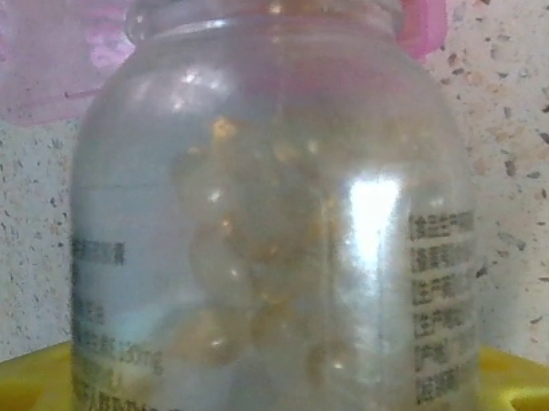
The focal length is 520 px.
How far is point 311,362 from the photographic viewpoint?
47 mm

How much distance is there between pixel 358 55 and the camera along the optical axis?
0.174ft

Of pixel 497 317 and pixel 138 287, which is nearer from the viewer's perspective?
pixel 138 287

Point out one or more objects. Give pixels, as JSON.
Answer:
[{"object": "pill organizer", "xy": [47, 27]}, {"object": "clear bottle", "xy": [273, 188]}]

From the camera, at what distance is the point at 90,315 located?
55 mm

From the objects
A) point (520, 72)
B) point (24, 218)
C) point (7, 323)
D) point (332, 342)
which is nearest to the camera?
point (332, 342)

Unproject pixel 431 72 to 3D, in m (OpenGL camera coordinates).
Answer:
(0.030, 0.025, -0.098)

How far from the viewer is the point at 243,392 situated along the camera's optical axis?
47mm

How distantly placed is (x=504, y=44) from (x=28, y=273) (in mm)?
194

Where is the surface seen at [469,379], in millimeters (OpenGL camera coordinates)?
(21, -18, -56)

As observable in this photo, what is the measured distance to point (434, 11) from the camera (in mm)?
91

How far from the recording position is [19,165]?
189mm

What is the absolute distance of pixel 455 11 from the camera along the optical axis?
9.2 centimetres

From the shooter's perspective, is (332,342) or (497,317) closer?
(332,342)

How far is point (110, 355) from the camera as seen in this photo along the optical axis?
0.05 meters

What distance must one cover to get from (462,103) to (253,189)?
0.211ft

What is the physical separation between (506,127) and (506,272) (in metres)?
0.03

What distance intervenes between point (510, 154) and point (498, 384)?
0.04m
